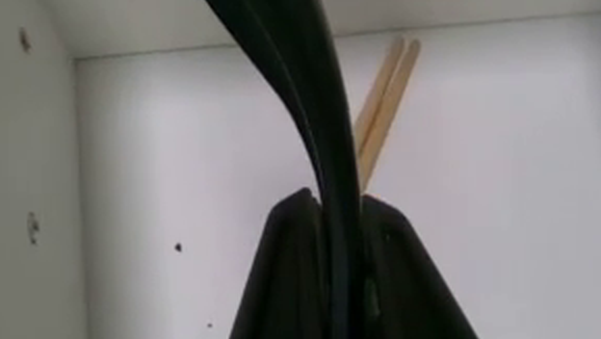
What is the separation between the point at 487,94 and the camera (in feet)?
0.843

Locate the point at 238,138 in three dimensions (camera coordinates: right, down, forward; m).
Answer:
(-0.025, -0.011, 0.265)

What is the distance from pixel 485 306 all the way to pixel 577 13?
0.388 feet

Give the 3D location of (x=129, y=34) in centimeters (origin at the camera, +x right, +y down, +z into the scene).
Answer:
(-6.6, -5.2, 26.7)

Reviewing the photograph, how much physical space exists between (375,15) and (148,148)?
102 mm

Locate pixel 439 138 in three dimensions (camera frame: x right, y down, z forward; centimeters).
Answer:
(5.1, -1.1, 25.3)

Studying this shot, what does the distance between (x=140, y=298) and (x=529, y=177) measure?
0.148m

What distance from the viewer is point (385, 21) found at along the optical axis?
27.0 cm

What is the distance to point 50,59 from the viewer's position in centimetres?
24.7

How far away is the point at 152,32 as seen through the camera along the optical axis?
0.267 m

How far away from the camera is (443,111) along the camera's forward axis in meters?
0.257

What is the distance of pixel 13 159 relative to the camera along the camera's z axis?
198mm

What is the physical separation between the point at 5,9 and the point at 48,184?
57 millimetres

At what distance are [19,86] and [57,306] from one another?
71 mm

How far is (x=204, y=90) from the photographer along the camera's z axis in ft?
0.892

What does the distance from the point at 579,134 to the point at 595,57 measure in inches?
1.26

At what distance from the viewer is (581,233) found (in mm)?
236

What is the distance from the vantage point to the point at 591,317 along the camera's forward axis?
22.8 centimetres
